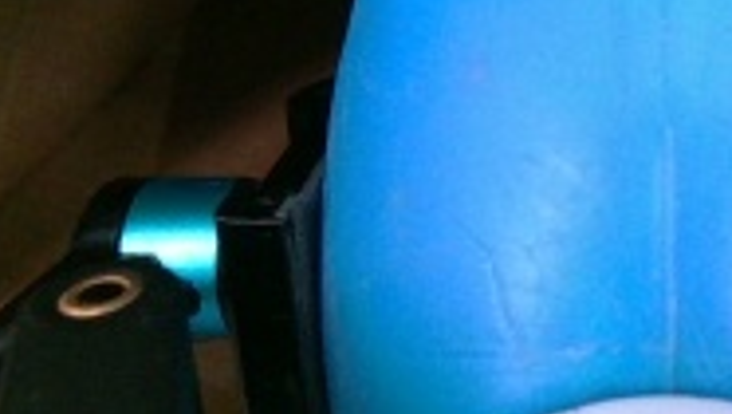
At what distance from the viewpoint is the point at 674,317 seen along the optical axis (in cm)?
6.0

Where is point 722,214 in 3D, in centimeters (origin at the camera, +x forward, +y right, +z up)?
(6.0, 2.6, -0.1)

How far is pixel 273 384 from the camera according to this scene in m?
0.09

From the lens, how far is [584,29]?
0.07m

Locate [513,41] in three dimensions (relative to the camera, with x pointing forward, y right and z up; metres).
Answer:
(0.067, 0.012, 0.013)

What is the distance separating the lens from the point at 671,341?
6.0 cm

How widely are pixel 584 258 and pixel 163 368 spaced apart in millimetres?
32

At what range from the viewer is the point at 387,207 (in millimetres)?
70

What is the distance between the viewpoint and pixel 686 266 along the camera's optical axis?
60 mm

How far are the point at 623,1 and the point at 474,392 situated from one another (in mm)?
32

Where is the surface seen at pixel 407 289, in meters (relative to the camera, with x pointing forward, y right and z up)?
(0.069, 0.004, -0.006)

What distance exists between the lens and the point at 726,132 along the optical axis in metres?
0.06

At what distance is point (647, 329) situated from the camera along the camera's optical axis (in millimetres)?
61

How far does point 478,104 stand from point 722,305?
2.4cm

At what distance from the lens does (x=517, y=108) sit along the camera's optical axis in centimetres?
6.6
